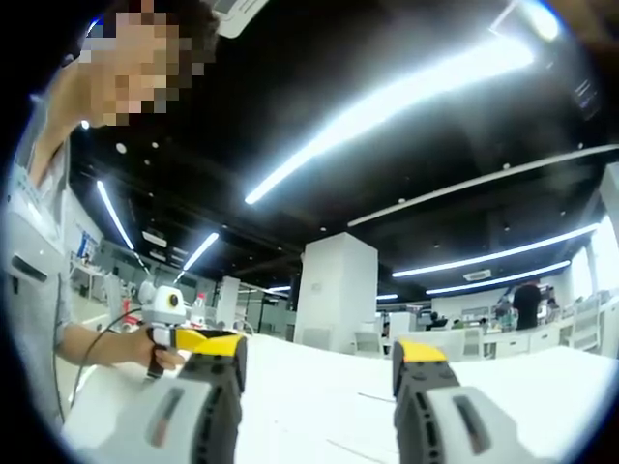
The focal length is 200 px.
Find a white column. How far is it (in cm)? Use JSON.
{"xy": [334, 290], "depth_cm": 306.1}
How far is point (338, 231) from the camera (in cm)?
379.2
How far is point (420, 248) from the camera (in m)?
4.05
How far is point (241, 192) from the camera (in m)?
3.01
